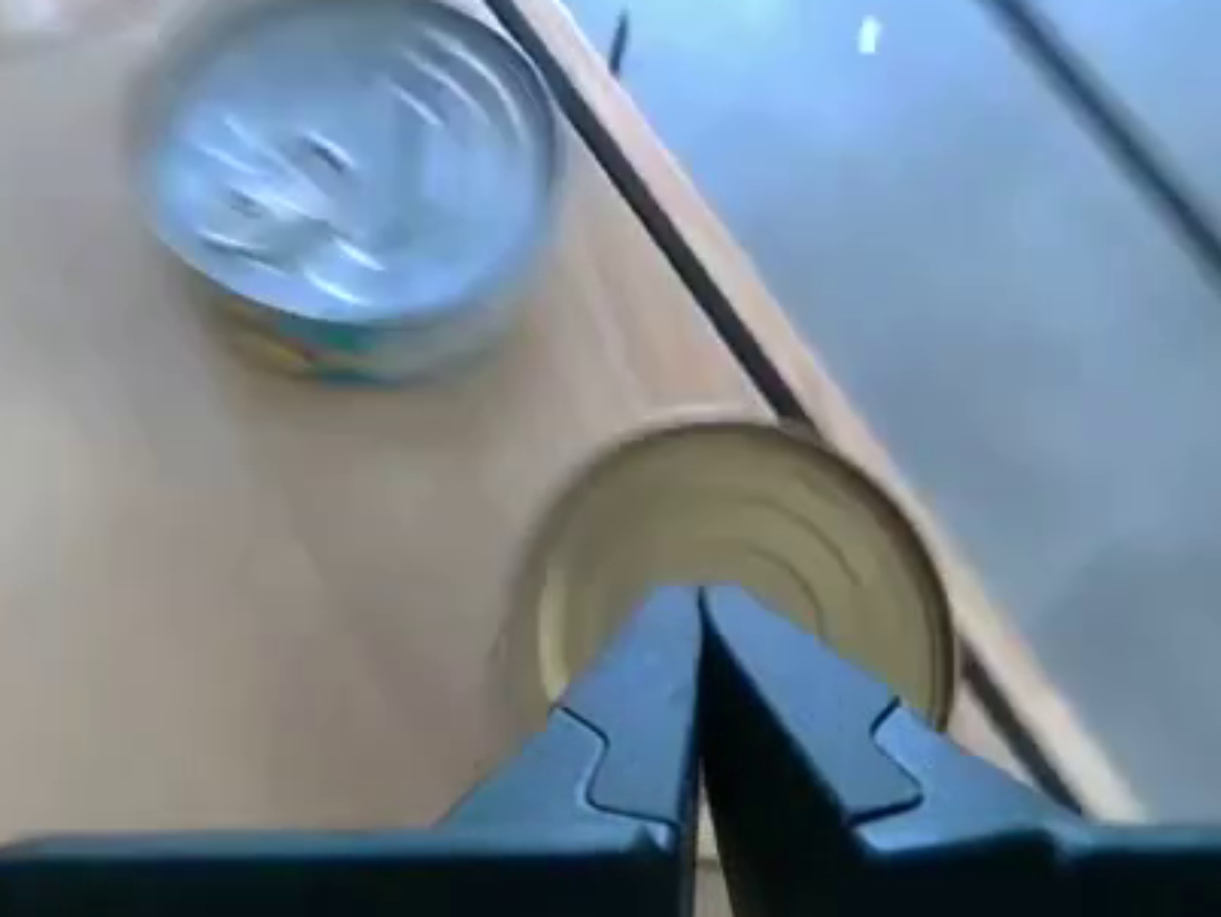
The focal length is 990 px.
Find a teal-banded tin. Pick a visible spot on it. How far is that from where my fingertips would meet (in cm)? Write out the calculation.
Where the fingertips would meet: pixel (709, 622), depth ≈ 10.9 cm
Teal-banded tin: pixel (347, 129), depth ≈ 20.1 cm
Ahead = object depth − fingertip depth = 20.1 − 10.9 = 9.2 cm
Right of the fingertips ≈ -6.5 cm
Down from the fingertips ≈ -8.5 cm
Total distance = √(ahead² + right² + down²) = √(9.2² + (-6.5)² + (-8.5)²) = 14.1 cm
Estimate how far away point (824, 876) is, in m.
0.063
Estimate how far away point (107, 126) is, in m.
0.244
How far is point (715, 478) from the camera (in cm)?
19.2
